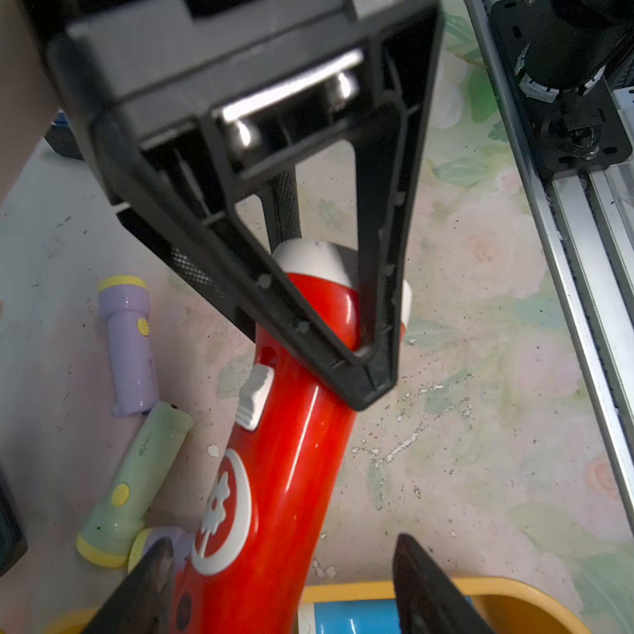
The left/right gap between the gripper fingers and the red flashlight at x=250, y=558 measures 1 cm to the left.
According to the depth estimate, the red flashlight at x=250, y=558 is 9 cm from the camera.
